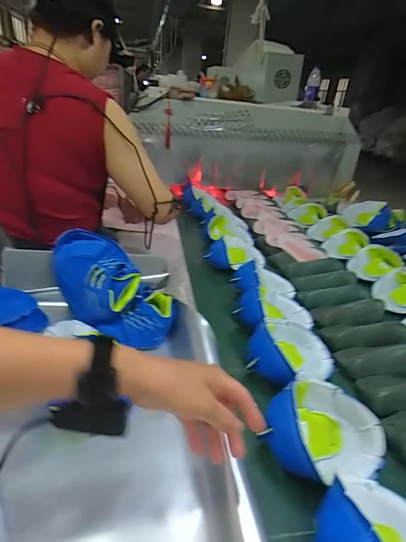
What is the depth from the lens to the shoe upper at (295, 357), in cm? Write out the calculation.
Edge pixels: (246, 359), (332, 359)
Actual size across the line of sight ≈ 19.1 cm
Size in the image = 332 − 246 = 86 px
Focal length ≈ 350 px
Depth = focal length × actual size ÷ size in the image = 350 × 19.1 ÷ 86 = 77.7 cm
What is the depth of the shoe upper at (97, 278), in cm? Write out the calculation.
Edge pixels: (71, 230), (113, 319)
Actual size across the line of sight ≈ 21.6 cm
Size in the image = √((113 − 71)² + (319 − 230)²) = 98 px
Depth = focal length × actual size ÷ size in the image = 350 × 21.6 ÷ 98 = 77.1 cm
